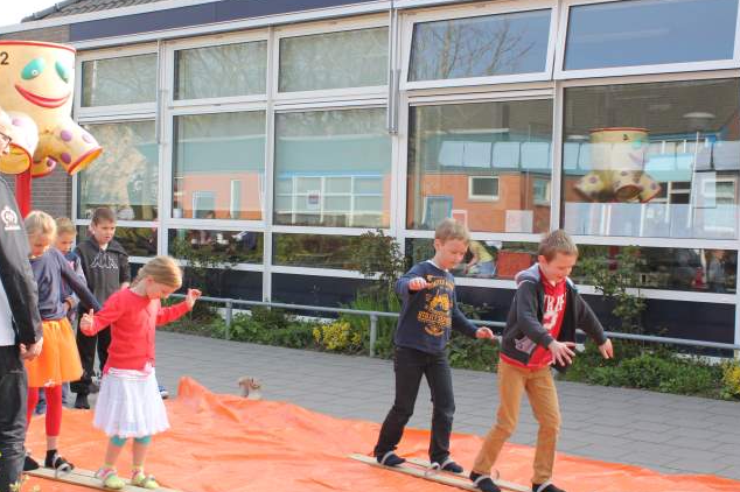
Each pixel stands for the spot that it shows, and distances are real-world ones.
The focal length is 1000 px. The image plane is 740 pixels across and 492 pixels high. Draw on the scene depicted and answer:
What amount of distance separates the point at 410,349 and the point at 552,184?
17.4 feet

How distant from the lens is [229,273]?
14.2 meters

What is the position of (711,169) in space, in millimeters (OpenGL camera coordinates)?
(3440, 769, -10236)

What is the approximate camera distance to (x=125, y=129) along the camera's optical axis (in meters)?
15.8

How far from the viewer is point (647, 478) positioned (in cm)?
643

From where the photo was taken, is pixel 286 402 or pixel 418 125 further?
pixel 418 125

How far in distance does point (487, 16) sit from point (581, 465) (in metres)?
6.50

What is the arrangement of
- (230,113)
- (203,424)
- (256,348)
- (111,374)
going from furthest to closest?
(230,113) → (256,348) → (203,424) → (111,374)

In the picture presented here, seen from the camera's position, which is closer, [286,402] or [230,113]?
[286,402]

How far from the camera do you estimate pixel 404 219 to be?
12.5m

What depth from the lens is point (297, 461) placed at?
671 centimetres

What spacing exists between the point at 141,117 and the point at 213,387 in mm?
7076

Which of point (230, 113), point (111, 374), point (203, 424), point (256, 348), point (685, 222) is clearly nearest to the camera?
point (111, 374)

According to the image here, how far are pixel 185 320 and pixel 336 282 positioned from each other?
2430 mm

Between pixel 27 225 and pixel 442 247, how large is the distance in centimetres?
264

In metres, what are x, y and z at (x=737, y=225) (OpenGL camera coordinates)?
(3.61, 0.20, -9.98)

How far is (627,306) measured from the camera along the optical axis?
10207 millimetres

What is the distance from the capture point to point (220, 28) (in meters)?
14.2

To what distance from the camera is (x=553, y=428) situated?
582 cm

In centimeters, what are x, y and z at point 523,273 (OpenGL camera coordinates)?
(90, -16, -593)

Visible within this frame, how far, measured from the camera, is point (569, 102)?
1120cm

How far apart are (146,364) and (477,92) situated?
22.8 ft
